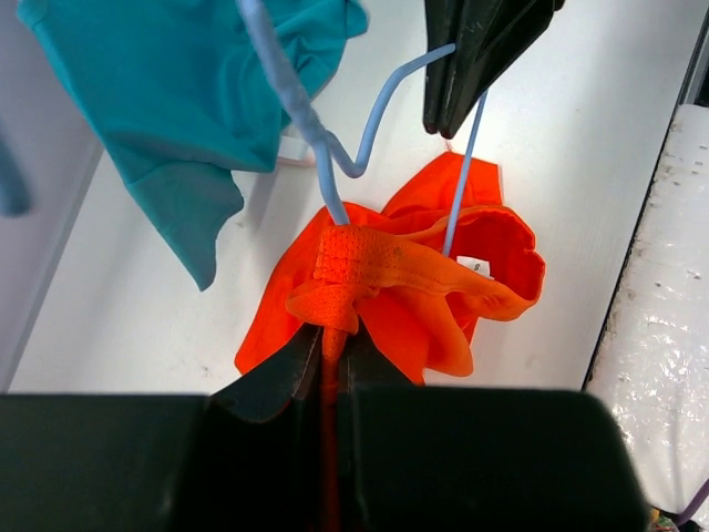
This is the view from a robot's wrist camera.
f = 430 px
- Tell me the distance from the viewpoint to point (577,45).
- 494 millimeters
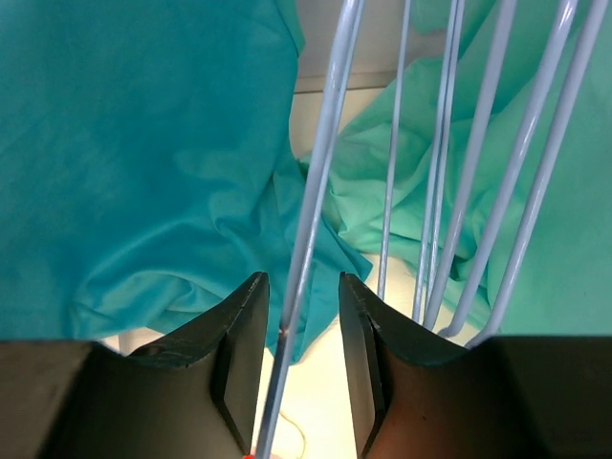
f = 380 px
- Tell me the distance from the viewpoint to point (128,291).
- 376 millimeters
